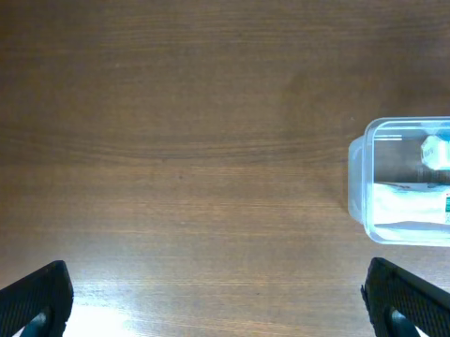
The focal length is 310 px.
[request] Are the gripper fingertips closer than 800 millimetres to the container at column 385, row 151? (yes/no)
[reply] yes
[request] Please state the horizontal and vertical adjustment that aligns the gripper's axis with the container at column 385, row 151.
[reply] right 223 millimetres / down 87 millimetres
